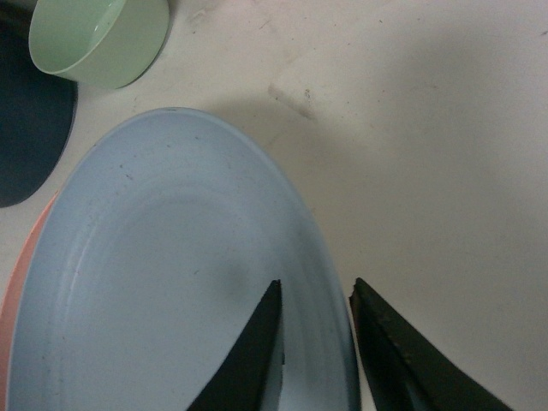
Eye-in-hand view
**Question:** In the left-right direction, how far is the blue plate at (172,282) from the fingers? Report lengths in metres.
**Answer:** left 0.055 metres

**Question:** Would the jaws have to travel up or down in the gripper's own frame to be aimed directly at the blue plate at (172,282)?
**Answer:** down

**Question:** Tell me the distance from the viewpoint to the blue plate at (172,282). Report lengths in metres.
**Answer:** 0.156 metres

